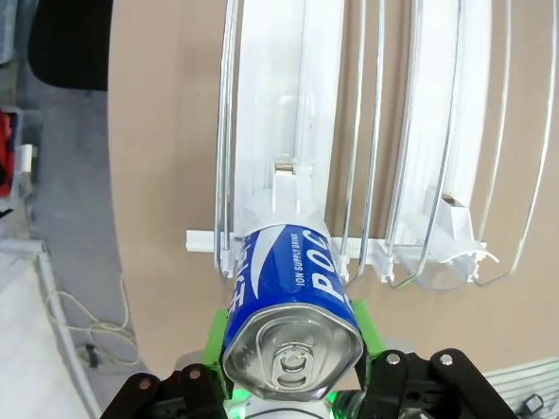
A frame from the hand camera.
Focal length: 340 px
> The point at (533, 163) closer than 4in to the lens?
No.
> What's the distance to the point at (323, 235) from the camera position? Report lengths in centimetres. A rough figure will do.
17
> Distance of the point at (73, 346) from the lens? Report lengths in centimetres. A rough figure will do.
139
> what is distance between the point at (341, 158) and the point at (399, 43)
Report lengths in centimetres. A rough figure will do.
9
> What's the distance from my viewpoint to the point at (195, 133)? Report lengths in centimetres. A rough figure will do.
23
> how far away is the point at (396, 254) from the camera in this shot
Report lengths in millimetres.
256
